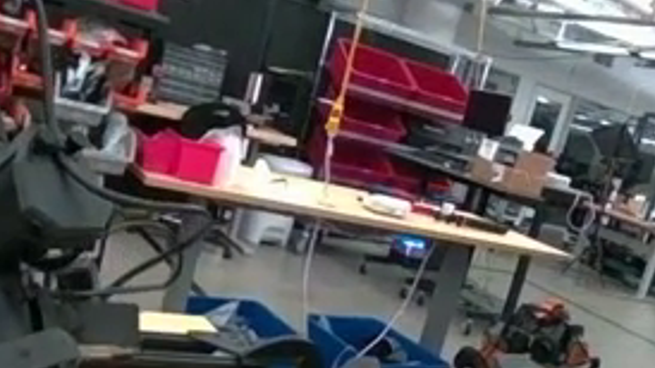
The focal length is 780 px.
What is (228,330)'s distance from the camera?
86.1 cm

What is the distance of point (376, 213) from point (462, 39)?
301.4 centimetres

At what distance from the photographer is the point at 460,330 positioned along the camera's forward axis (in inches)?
146.41

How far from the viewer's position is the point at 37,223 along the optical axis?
0.458m

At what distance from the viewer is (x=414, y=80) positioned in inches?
190.15

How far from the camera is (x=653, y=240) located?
209.10 inches

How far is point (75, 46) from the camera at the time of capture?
2.245m

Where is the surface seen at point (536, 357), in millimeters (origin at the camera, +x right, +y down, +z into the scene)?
(766, 634, 2739)

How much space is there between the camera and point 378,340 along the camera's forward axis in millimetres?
3072

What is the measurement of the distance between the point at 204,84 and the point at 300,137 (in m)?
0.655

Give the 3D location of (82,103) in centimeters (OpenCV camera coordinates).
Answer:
(-69.1, -22.2, 223.6)

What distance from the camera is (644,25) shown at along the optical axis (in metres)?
5.322

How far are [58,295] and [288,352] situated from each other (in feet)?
1.074

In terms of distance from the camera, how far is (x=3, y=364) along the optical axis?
17.16 inches

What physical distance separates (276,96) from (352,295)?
125.5cm

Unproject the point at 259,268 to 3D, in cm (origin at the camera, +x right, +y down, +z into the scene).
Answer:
(-35.3, 45.1, 404.4)

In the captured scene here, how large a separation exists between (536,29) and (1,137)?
5366 mm
